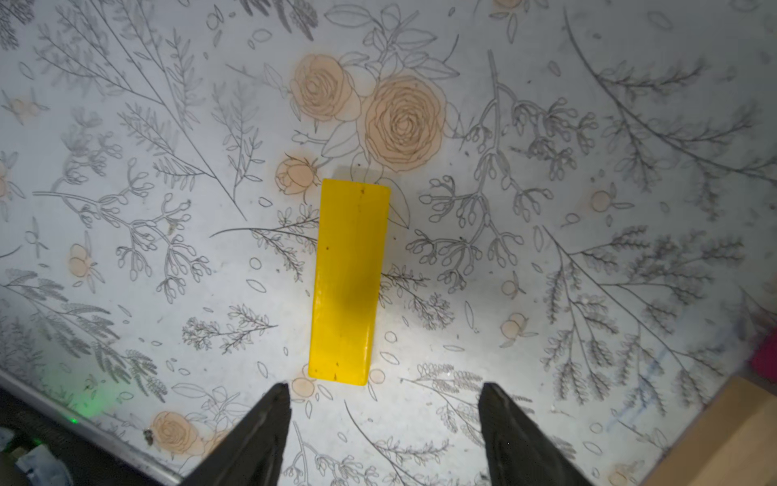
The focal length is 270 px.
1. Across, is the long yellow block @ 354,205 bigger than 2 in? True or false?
False
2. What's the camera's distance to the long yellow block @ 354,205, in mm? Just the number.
119
